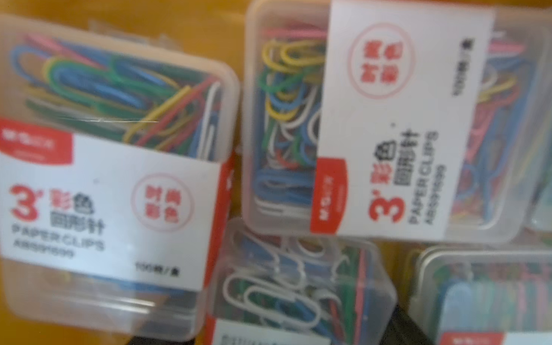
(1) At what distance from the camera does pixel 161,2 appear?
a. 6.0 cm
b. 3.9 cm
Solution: a
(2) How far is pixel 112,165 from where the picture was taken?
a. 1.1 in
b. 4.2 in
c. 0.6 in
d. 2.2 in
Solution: d
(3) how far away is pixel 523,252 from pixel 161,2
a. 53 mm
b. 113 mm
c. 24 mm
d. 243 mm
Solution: b
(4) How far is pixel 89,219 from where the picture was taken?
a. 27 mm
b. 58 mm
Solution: b
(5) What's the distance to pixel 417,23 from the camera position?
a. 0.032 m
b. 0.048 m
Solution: b
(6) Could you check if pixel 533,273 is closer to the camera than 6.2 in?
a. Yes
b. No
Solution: a
